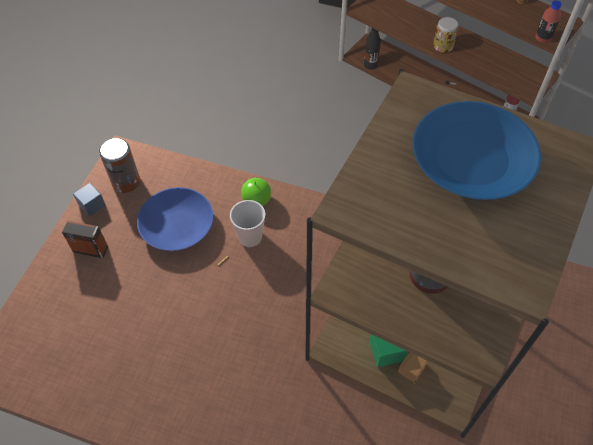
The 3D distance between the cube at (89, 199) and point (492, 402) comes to 94 centimetres.
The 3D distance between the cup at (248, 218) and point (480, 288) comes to 71 centimetres.
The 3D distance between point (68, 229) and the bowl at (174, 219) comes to 23 centimetres.
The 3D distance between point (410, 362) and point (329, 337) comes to 17 centimetres.
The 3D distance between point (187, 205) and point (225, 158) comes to 117 centimetres.
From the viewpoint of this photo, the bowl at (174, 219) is 148 centimetres away.
